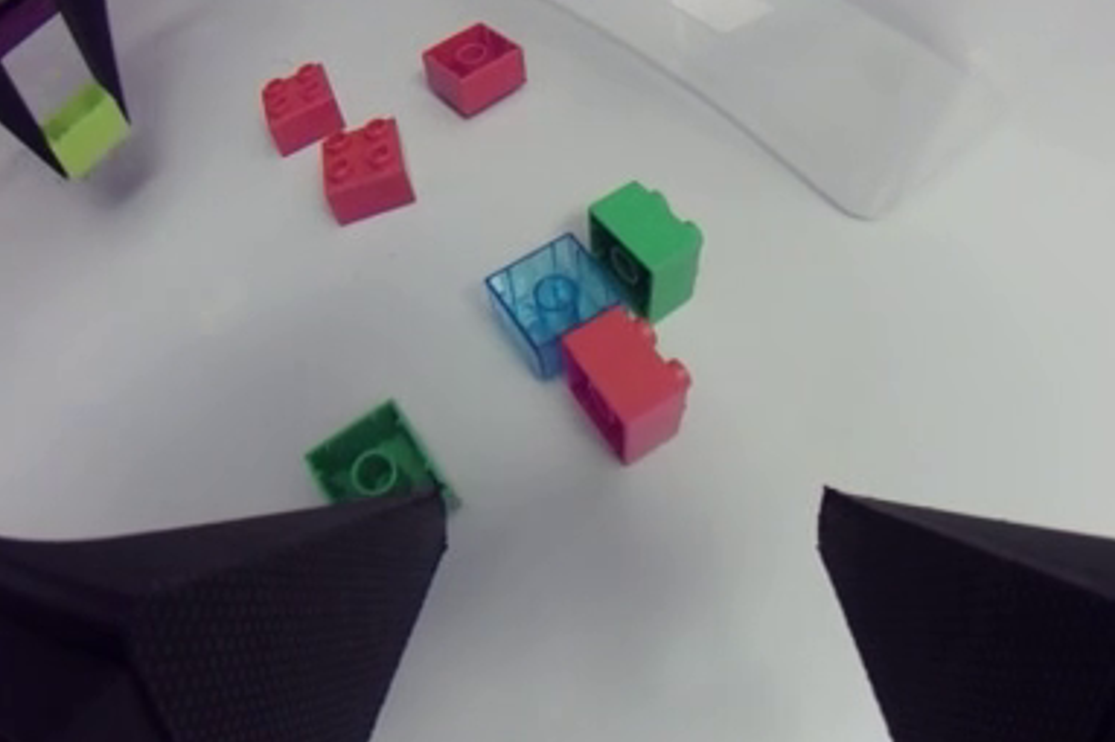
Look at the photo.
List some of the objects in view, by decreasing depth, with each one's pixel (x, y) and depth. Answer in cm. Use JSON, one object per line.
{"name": "red toy brick", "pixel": [475, 68], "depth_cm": 25.0}
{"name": "red toy brick", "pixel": [301, 109], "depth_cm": 24.1}
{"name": "red toy brick", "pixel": [365, 176], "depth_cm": 22.0}
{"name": "blue transparent toy brick", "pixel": [554, 289], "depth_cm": 19.6}
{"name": "green toy brick", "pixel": [653, 254], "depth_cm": 19.1}
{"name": "green toy brick", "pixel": [377, 455], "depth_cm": 16.8}
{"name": "red toy brick", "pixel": [636, 400], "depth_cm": 16.8}

